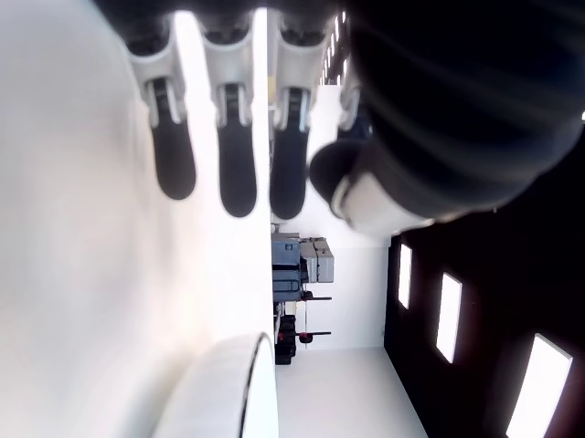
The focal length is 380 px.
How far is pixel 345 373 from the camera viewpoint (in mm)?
3375

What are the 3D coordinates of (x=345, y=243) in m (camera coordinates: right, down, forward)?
(0.500, 0.158, 3.544)

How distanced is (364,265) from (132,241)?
356.1 cm

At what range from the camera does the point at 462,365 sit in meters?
2.478

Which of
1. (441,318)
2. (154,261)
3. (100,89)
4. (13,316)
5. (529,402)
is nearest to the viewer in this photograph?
(13,316)

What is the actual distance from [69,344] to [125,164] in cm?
4.8

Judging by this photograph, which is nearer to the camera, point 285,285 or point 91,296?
point 91,296

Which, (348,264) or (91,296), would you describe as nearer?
(91,296)

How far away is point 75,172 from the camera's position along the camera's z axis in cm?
6.9

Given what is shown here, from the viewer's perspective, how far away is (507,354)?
1.995 meters

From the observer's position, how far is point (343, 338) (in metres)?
3.773

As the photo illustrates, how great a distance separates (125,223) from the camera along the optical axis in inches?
3.63

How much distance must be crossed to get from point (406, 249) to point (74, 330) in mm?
3570

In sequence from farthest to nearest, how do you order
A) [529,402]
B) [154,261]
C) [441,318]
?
1. [441,318]
2. [529,402]
3. [154,261]

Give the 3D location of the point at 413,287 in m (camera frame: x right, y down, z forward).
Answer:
(1.119, 0.565, 3.340)

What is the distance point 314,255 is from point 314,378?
1.184 metres

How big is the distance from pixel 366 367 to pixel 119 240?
12.146ft

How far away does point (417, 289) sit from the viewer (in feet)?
10.780

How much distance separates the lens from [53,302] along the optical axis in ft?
0.201

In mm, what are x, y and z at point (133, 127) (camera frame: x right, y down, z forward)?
(-43, -27, 94)

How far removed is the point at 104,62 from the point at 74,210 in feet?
0.118

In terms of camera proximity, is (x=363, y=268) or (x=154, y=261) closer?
(x=154, y=261)

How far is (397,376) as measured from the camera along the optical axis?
3.331m
